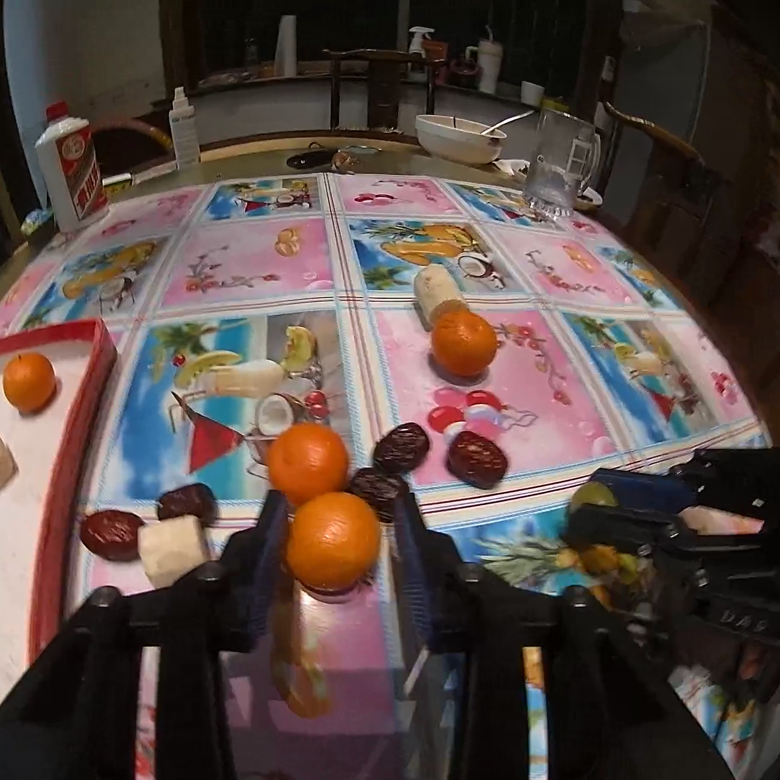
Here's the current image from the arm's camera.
Operator: Looking at the picture, would you say the mandarin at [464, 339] is left or right of the round orange at [333, 531]?
Robot: right
Operator: Using the round orange at [333, 531] as the baseline, is the white bottle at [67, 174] farther from the camera or closer to it?
Robot: farther
Operator: Is a gripper opening of 0.06 metres wide enough to fit around the mandarin?
Robot: yes
Operator: Someone wants to drag the white bottle to the mandarin. Do they drag it right or left in the picture?
Robot: right
Operator: Thinking about the mandarin, would the round orange at [333, 531] need to go farther away from the camera or closer to the camera to end up in the same spot?
Robot: farther
Operator: Relative to where the white bottle is in the frame, is the mandarin up or down?
Robot: down
